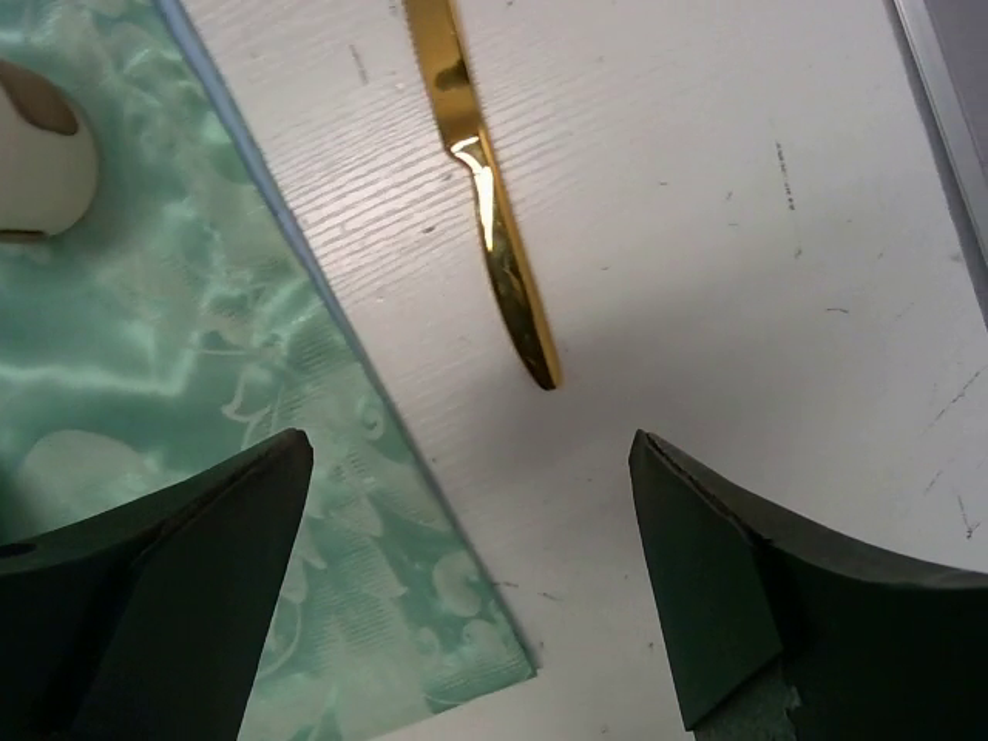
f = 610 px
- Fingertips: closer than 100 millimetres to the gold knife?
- no
